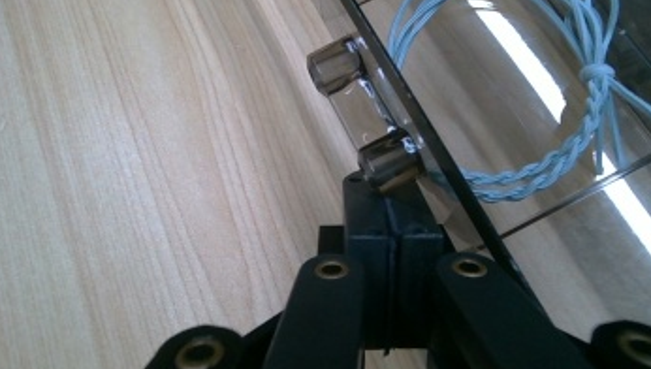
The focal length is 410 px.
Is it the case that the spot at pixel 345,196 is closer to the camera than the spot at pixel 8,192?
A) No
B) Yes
B
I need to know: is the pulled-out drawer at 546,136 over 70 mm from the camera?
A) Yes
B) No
A
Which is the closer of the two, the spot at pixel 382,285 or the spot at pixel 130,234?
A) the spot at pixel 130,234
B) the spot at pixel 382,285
B
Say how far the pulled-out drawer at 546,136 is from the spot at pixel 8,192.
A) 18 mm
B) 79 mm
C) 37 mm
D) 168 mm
D
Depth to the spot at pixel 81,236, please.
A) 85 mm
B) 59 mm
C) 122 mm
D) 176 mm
C
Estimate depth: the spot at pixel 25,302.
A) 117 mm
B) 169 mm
A
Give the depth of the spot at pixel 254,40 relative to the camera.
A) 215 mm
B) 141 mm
B
